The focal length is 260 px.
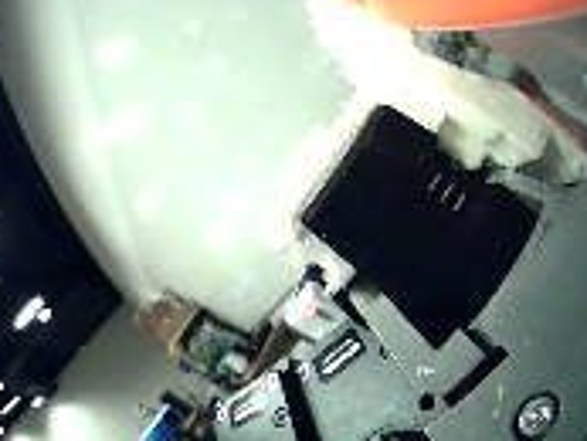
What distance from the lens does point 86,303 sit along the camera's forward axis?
14.508 ft

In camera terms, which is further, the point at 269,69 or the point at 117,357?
the point at 117,357

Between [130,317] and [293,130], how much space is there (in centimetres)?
679.0

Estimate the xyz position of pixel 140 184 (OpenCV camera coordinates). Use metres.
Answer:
(-0.892, -0.194, 1.333)

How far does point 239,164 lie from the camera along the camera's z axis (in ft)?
3.071

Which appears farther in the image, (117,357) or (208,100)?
(117,357)

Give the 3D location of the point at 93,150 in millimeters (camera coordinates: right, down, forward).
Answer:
(-1341, -448, 1354)

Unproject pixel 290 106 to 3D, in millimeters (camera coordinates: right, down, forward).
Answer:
(2, -321, 700)

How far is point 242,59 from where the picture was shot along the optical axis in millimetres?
628

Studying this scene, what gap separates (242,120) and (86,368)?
6.849m

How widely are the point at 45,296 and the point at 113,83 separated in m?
4.900

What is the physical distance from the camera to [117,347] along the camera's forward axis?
4908 millimetres

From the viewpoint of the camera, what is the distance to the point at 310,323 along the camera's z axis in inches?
29.26

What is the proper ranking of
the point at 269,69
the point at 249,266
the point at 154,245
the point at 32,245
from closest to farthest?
the point at 269,69, the point at 249,266, the point at 154,245, the point at 32,245

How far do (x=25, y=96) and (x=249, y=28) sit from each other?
7.507ft

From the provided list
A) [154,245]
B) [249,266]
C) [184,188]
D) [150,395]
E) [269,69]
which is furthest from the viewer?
[150,395]

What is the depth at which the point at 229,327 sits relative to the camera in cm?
246.0

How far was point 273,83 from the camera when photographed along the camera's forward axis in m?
0.659

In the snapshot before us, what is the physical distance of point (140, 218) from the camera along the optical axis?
1.653 metres

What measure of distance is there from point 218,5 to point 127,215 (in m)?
1.746

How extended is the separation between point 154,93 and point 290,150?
22.83 inches

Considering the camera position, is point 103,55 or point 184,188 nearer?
point 103,55

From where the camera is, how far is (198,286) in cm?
205.2
